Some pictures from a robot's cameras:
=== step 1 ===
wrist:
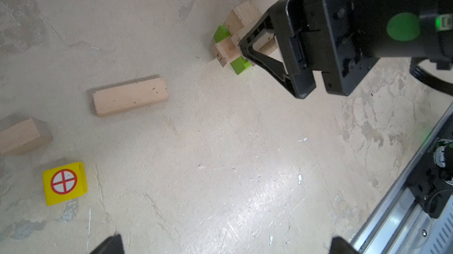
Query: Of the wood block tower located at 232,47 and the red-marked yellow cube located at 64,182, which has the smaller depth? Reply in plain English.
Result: That's the red-marked yellow cube.
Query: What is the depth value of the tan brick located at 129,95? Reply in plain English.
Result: Roughly 24.4 centimetres from the viewpoint.
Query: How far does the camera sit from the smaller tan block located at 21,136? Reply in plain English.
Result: Somewhere near 19.5 centimetres.
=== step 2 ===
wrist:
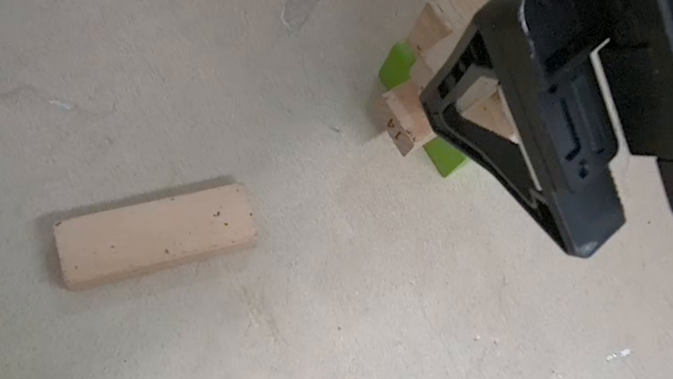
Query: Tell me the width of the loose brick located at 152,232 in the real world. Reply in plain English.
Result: About 2.6 centimetres, judging by the image.
